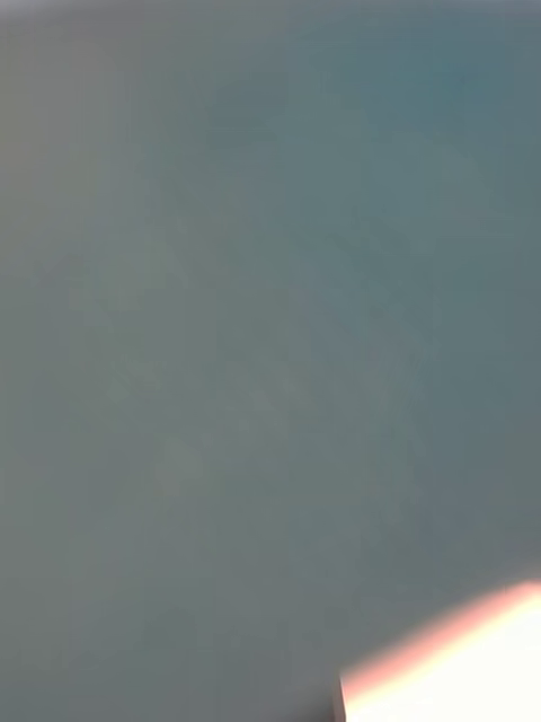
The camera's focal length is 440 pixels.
Between the surface at (510,271) and the surface at (302,81), the nearer to the camera turns out to be the surface at (510,271).
Of the two, the surface at (215,21) and the surface at (393,193), the farther is the surface at (215,21).
From the look of it, the surface at (507,248) is 8.5 inches from the camera.
